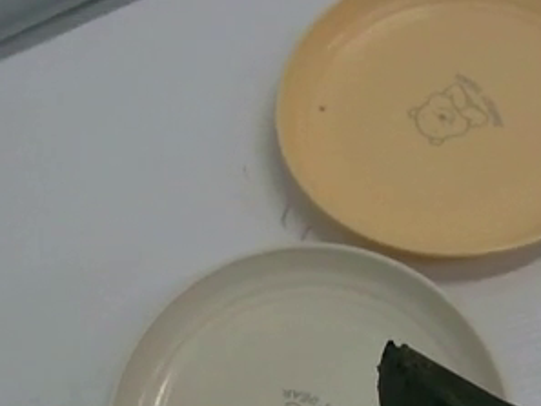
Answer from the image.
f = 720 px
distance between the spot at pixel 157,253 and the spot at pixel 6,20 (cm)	25.7
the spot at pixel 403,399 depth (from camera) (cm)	13.2
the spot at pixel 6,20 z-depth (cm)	55.5
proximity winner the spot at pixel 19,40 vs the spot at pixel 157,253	spot at pixel 157,253
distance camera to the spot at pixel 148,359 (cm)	37.4
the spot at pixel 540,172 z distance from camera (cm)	39.8
